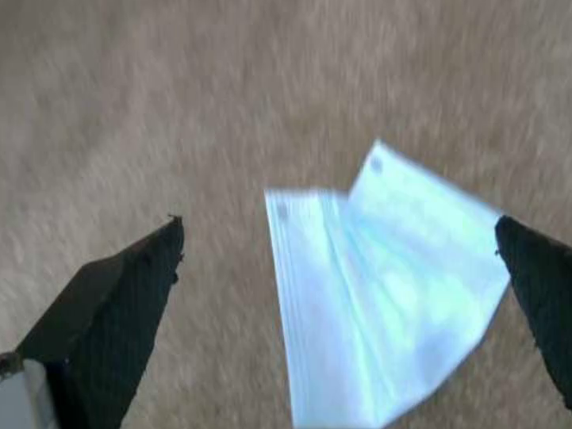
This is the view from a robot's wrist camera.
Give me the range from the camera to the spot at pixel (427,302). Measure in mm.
184 mm
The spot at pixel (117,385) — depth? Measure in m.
0.088 m
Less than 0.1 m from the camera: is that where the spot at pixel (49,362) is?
yep
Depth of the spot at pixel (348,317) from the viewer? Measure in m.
0.195 m
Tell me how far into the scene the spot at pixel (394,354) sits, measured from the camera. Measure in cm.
18.1 cm
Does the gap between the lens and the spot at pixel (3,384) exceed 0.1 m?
nope
